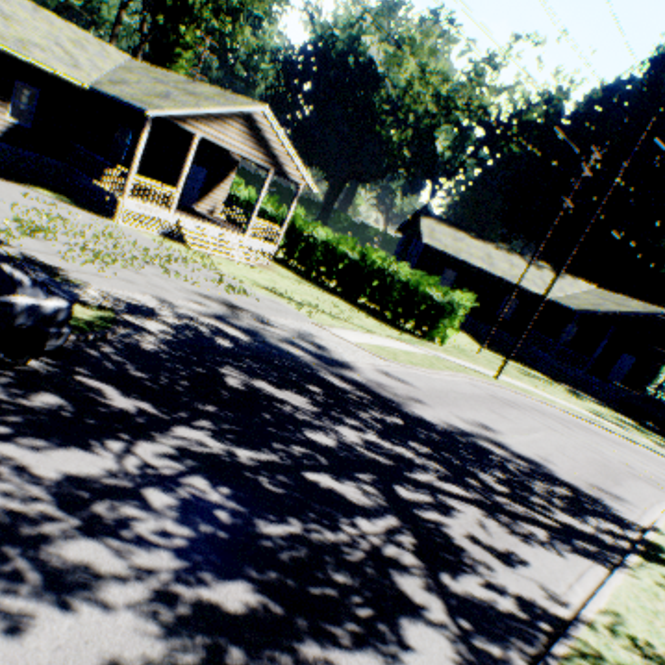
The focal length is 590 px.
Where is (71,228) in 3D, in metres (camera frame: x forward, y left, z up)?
(19.80, 8.92, 3.44)

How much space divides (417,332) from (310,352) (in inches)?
652

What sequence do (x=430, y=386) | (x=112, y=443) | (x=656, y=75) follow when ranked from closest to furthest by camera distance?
(x=112, y=443) < (x=430, y=386) < (x=656, y=75)

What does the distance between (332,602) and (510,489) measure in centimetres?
835

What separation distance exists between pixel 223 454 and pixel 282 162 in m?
23.6

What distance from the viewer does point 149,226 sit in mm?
25878

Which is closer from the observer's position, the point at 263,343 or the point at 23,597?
the point at 23,597

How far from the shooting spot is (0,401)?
24.6 ft

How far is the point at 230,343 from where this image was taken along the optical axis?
49.3ft

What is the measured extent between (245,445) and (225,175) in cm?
2731

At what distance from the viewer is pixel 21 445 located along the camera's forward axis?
6.76 meters

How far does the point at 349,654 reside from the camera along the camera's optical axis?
5.96m

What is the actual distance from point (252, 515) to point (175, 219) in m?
21.4

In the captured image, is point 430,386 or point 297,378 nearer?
point 297,378

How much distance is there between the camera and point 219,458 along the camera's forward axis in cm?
881

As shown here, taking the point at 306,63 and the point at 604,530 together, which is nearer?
the point at 604,530

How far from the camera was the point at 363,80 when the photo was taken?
75219mm

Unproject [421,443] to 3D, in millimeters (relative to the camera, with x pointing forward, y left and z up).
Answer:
(14294, -2056, -2733)

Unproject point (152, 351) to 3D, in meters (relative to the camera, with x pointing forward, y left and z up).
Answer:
(11.98, 3.76, -0.42)

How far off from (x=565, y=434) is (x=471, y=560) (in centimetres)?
1575

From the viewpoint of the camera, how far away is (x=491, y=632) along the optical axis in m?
7.71

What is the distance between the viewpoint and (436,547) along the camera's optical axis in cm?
935

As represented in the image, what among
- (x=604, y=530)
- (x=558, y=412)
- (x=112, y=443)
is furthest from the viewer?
(x=558, y=412)
